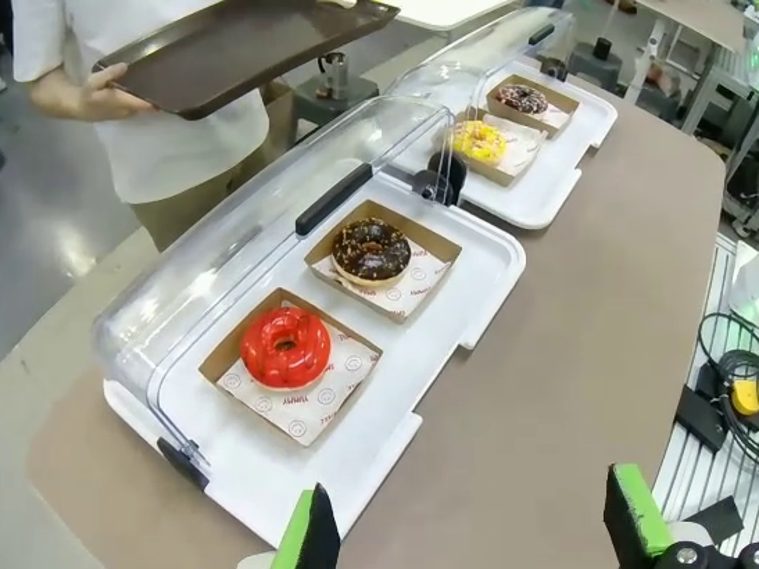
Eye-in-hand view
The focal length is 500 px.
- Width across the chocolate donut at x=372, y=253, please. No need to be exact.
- 9 centimetres.
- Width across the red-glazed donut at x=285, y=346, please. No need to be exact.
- 9 centimetres.
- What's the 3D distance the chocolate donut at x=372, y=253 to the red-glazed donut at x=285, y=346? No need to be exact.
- 15 centimetres.
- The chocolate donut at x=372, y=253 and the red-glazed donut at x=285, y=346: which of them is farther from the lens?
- The chocolate donut.
